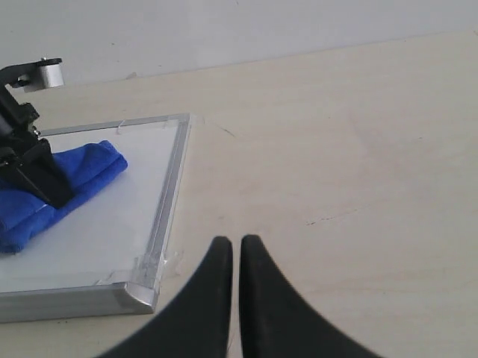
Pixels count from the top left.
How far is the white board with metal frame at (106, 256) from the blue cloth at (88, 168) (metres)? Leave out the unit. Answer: 0.111
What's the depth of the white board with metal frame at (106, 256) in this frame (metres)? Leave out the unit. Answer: 0.347
